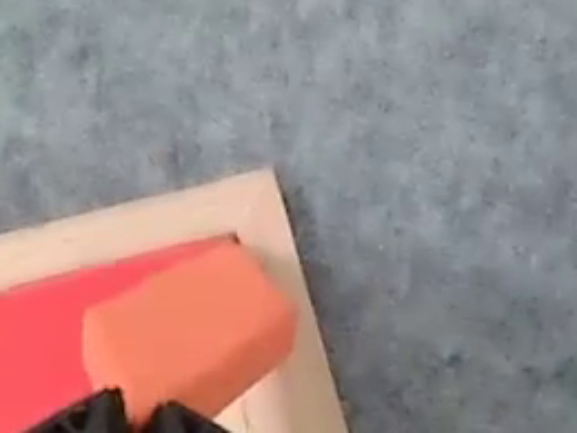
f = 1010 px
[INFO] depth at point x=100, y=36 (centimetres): 20
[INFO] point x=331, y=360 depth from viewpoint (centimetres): 19
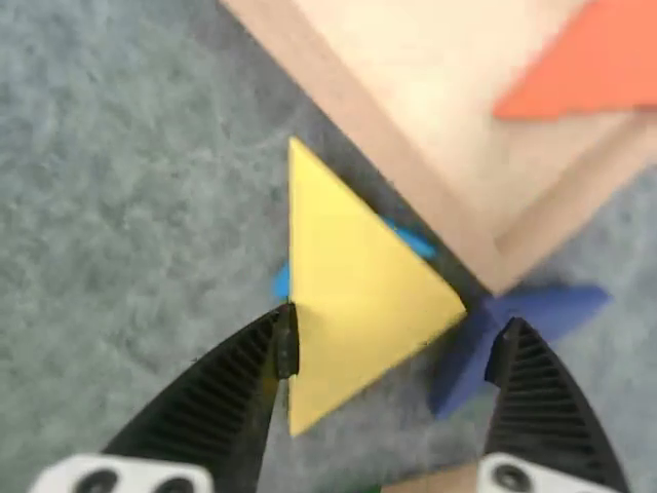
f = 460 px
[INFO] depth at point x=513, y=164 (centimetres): 13
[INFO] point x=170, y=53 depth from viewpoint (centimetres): 11
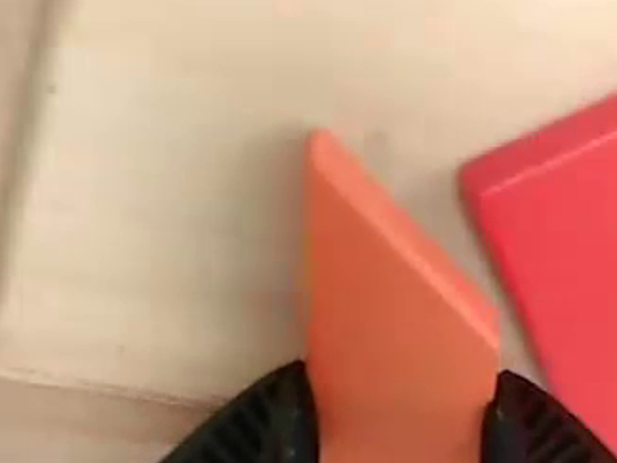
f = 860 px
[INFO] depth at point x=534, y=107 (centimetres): 12
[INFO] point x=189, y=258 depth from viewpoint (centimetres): 12
